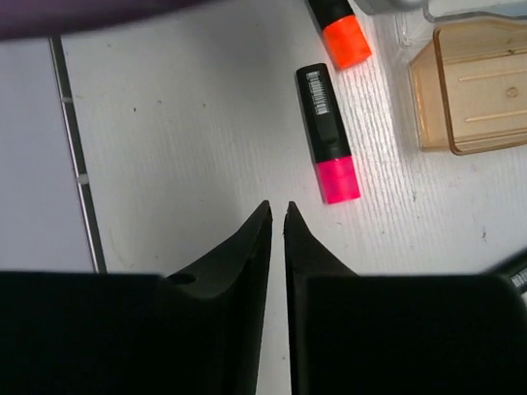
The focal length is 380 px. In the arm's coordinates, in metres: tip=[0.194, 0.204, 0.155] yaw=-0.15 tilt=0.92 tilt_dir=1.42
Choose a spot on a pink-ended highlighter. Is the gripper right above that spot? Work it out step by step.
Pink-ended highlighter: at (328, 143)
Going straight down, the gripper lands at: (285, 195)
Offset right in the picture ≈ 0.032 m
Offset up in the picture ≈ 0.039 m
Picture right, in the arm's axes = (cos(yaw), sin(yaw)) = (cos(-0.15), sin(-0.15)) = (0.989, -0.149)
Picture up, in the arm's axes = (-sin(yaw), cos(yaw)) = (0.149, 0.989)
Move = offset right × picture right + offset up × picture up = 0.032 × (0.989, -0.149) + 0.039 × (0.149, 0.989) = (0.037, 0.034) m
New position = tip + move = (0.194, 0.204) + (0.037, 0.034) = (0.231, 0.238) m
Distance to move = √(0.037² + 0.034²) = 0.050 m
Lined up (within 0.02 m)? 0.050 ≥ 0.02, so no
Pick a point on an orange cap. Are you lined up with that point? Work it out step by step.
Orange cap: at (346, 42)
Going straight down, the gripper lands at: (285, 195)
Offset right in the picture ≈ 0.043 m
Offset up in the picture ≈ 0.114 m
Picture right, in the arm's axes = (cos(yaw), sin(yaw)) = (cos(-0.15), sin(-0.15)) = (0.989, -0.149)
Picture up, in the arm's axes = (-sin(yaw), cos(yaw)) = (0.149, 0.989)
Move = offset right × picture right + offset up × picture up = 0.043 × (0.989, -0.149) + 0.114 × (0.149, 0.989) = (0.060, 0.106) m
New position = tip + move = (0.194, 0.204) + (0.060, 0.106) = (0.254, 0.310) m
Distance to move = √(0.060² + 0.106²) = 0.122 m
Lined up (within 0.02 m)? 0.122 ≥ 0.02, so no
